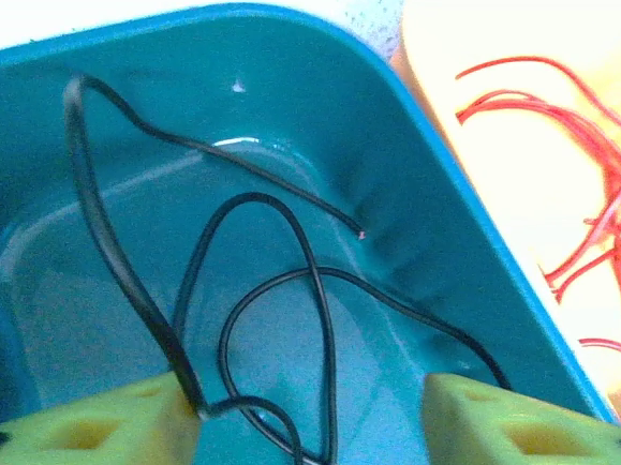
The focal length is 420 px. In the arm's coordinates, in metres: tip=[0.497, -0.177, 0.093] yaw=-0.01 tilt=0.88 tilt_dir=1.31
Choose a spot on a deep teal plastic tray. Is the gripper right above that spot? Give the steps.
Deep teal plastic tray: pixel (267, 80)
Going straight down, the gripper lands at: (259, 397)
Gap right in the image: about -0.009 m
Gap up in the image: about 0.111 m
Image right, in the arm's axes = (cos(yaw), sin(yaw)) = (cos(-0.01), sin(-0.01)) = (1.000, -0.010)
Image up, in the arm's axes = (-sin(yaw), cos(yaw)) = (0.010, 1.000)
Move = gap right * image right + gap up * image up = -0.009 * (1.000, -0.010) + 0.111 * (0.010, 1.000) = (-0.008, 0.111) m
New position = tip + move = (0.497, -0.177) + (-0.008, 0.111) = (0.489, -0.066) m
Length of the move = sqrt((-0.008)^2 + 0.111^2) = 0.111 m
Lined up (within 0.02 m)? 0.111 >= 0.02, so no
